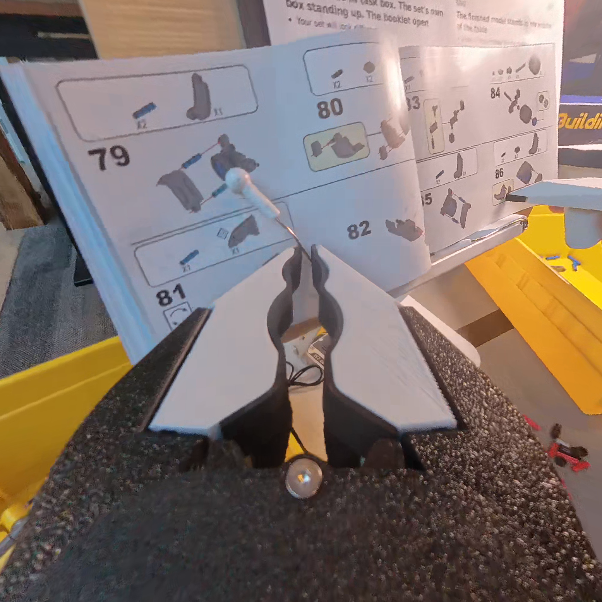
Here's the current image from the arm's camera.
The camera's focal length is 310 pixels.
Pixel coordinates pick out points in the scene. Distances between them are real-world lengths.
The spot at pixel (50, 96) and the spot at pixel (552, 232) are sixty centimetres apart.
The segment joining the spot at pixel (132, 390) and the spot at pixel (55, 320) has a length of one hundred sixty-two centimetres.
Taking depth into account, the spot at pixel (89, 418) and the spot at pixel (152, 303) are seven centimetres apart.
The camera is separated from the spot at pixel (50, 96) by ten centimetres.
The image puts the spot at pixel (232, 292) at a depth of ten centimetres.
